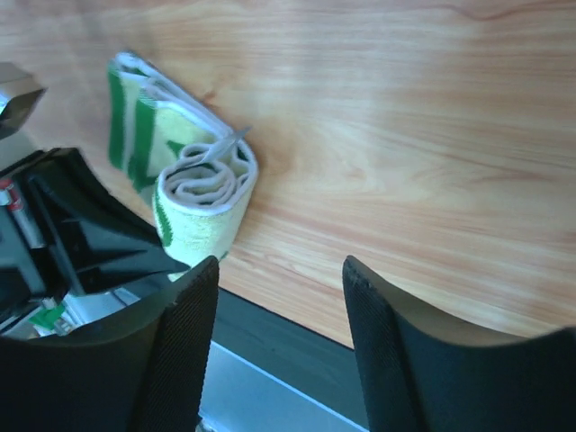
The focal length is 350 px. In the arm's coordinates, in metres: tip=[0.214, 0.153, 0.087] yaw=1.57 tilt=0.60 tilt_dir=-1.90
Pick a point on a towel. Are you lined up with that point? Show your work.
Towel: pixel (193, 166)
Going straight down, the gripper lands at: (354, 180)
Error right in the picture ≈ -0.098 m
Error up in the picture ≈ -0.008 m (measured parallel to the ground, though from here the point appears above the landing spot)
Picture right, in the arm's axes = (cos(yaw), sin(yaw)) = (cos(1.57), sin(1.57)) = (0.001, 1.000)
Picture up, in the arm's axes = (-sin(yaw), cos(yaw)) = (-1.000, 0.001)
Move = error right · picture right + error up · picture up = -0.098 · (0.001, 1.000) + (-0.008) · (-1.000, 0.001) = (0.008, -0.098) m
Target = tip + move = (0.214, 0.153) + (0.008, -0.098) = (0.222, 0.055) m
Length of the move = √(0.008² + (-0.098)²) = 0.098 m
Lined up (within 0.02 m)? 0.098 ≥ 0.02, so no
